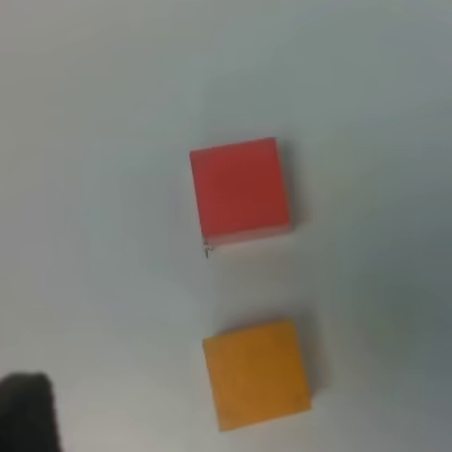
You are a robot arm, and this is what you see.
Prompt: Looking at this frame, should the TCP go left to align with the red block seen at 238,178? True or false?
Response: True

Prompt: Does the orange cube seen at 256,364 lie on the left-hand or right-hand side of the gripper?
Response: left

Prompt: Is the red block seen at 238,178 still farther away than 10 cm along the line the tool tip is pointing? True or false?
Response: True

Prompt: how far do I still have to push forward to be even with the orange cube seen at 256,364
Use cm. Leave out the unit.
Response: 19.7

